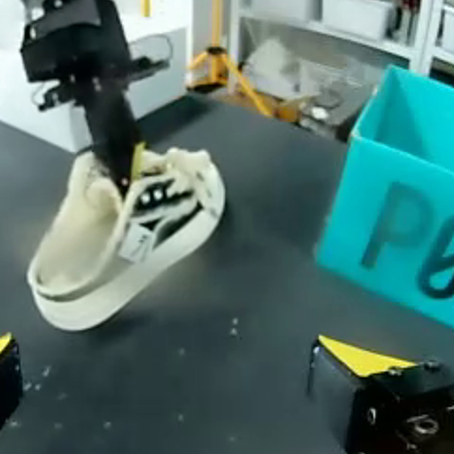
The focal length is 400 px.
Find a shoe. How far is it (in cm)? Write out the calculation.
Location: (105, 244)
Edges: (73, 168), (156, 275)
Span in the image = √((156 - 73)² + (275 - 168)²) = 135 px
True span ≈ 12.7 cm
Depth = focal length · true span / span in the image = 400 · 12.7 / 135 = 37.6 cm
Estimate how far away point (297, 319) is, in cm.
34.6
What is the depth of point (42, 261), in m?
0.345
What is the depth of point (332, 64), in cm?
223.4
